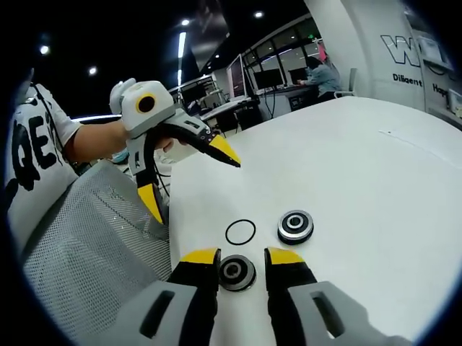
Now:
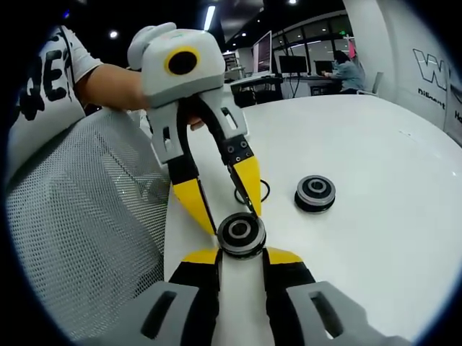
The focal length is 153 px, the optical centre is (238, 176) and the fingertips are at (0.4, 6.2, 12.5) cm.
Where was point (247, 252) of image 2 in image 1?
[240, 287]
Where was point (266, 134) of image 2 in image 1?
[248, 169]
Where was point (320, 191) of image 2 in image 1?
[298, 226]
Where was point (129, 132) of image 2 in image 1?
[120, 183]
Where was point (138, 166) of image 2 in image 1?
[134, 212]
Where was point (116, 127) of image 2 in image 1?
[108, 181]
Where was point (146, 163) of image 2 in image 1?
[140, 207]
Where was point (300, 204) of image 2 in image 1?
[283, 239]
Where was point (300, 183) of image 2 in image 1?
[280, 221]
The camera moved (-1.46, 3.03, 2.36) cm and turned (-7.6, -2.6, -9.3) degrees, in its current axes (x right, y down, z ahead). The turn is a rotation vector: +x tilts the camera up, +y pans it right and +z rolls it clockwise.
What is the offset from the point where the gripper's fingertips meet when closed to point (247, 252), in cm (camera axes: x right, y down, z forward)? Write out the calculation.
Match in image 1: (240, 287)
Lens distortion: too large to triangulate
Depth ≈ 10.9 cm
Right of the camera ≈ 0.8 cm
Down from the camera ≈ 5.9 cm
From the fingertips = (right, down, depth) - fingertips = (0.8, 5.9, 10.9) - (0.4, 6.2, 12.5) = (0.4, -0.3, -1.6) cm
Between the fingers? yes
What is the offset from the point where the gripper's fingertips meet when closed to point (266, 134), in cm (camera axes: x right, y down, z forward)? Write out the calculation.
Match in image 1: (248, 169)
Lens distortion: small
Without the rotation = (248, 169) rotated by (7.6, 2.6, 9.3) degrees = (258, 151)
Disparity in y = 151 - 134 = 17 px
Pixels from centre = 151 - 176 = -25 px
Depth = (focal length × move down - pixels from centre × move ahead) / disparity = (153 × 3.03 - (-25) × 2.36) / 17 = (463.59 - (-59)) / 17 = 522.59 / 17 = 30.7 cm
Right of the camera ≈ 5.8 cm
Down from the camera ≈ -8.8 cm
From the fingertips = (right, down, depth) - fingertips = (5.8, -8.8, 30.7) - (0.4, 6.2, 12.5) = (5.4, -15.0, 18.2) cm
Between the fingers? no
